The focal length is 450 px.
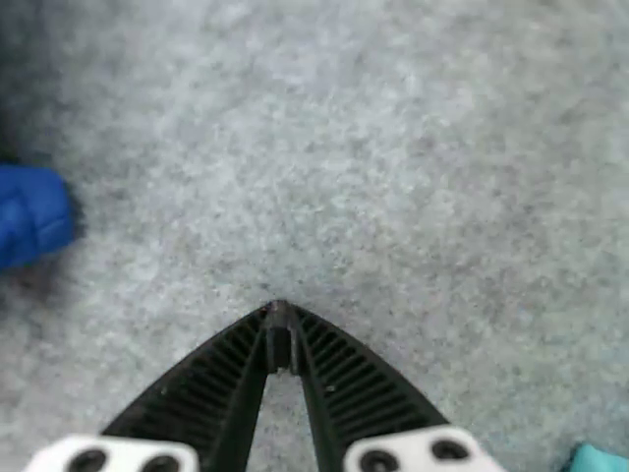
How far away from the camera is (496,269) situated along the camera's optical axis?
0.122 meters

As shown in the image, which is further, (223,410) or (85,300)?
(85,300)

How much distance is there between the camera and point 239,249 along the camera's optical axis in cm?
11.4

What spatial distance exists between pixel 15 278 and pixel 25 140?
0.034m

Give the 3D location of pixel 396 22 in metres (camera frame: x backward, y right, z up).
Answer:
(-0.105, 0.021, 0.049)

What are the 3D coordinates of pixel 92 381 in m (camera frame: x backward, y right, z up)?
(-0.119, -0.056, -0.039)

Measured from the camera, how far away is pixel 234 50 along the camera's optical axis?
0.338 feet

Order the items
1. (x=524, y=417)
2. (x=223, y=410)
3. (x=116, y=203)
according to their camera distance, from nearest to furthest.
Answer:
(x=223, y=410) < (x=116, y=203) < (x=524, y=417)

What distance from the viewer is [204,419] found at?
0.084 m

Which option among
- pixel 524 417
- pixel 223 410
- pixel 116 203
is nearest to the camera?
pixel 223 410

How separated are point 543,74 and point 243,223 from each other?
0.271ft

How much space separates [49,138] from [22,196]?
0.016 meters

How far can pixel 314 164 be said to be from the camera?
11.1 centimetres

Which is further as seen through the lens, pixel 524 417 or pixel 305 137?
pixel 524 417

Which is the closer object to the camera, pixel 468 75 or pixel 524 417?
pixel 468 75

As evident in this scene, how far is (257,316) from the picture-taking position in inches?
4.57

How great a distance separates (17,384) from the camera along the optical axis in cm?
11.8

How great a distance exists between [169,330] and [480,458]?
0.259 ft

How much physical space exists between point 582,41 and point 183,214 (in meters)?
0.107

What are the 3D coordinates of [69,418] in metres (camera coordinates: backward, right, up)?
(-0.121, -0.063, -0.050)

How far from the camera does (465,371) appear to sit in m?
0.128

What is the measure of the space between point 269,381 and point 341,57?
8.6 cm

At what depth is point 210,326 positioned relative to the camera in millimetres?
118
